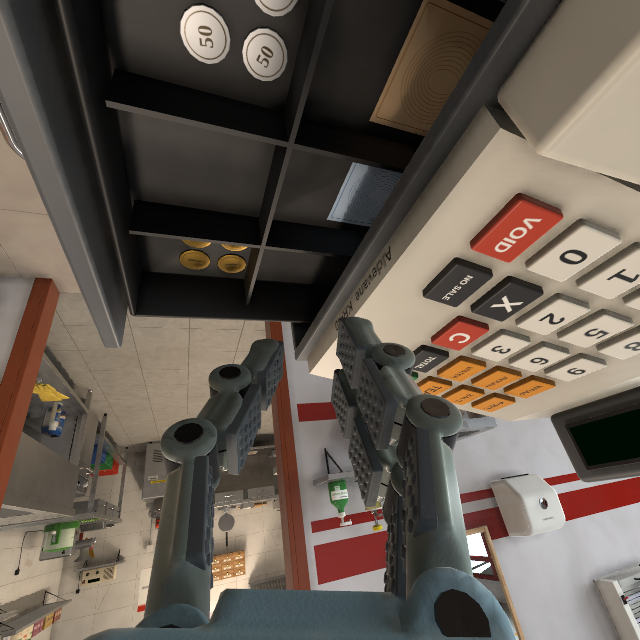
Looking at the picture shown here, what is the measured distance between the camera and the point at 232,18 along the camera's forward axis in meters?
0.161

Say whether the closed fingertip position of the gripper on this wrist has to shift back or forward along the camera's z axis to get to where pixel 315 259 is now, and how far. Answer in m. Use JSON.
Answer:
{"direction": "forward", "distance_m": 0.181}

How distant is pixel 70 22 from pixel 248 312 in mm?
221

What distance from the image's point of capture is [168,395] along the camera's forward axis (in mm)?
3085

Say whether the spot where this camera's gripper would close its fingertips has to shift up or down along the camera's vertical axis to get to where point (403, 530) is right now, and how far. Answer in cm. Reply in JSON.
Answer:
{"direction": "down", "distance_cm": 2.5}

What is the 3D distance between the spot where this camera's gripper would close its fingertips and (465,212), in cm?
10.1

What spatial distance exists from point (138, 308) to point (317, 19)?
0.237 meters

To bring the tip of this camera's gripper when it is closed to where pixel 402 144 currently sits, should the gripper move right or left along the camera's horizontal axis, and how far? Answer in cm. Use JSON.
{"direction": "right", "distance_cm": 6.1}

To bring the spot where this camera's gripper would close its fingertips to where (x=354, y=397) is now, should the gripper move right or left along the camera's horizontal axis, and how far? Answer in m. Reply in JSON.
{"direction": "right", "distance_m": 0.018}

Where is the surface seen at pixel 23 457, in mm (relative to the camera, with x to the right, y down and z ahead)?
(-1388, 644, 1577)

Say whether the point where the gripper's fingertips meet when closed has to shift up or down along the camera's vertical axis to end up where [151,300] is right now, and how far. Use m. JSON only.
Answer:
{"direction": "up", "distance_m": 0.038}

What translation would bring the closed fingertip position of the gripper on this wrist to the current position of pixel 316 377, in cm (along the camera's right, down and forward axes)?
(-1.4, 28.0, 161.9)

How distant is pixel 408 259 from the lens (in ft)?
0.599

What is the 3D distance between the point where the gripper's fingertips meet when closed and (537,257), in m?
0.127

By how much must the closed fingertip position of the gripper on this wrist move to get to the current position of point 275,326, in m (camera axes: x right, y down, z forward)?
(-0.237, 0.014, 1.683)

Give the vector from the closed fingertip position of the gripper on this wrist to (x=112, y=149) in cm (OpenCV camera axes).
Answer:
(-10.9, -11.5, 4.1)

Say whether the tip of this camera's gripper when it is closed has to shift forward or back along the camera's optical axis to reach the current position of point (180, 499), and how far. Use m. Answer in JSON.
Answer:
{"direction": "back", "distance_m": 0.067}

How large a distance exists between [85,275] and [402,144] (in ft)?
0.713

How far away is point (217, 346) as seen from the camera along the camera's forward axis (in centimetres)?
240.1

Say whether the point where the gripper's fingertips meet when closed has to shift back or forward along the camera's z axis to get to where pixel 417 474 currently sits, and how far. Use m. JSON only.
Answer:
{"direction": "back", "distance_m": 0.072}
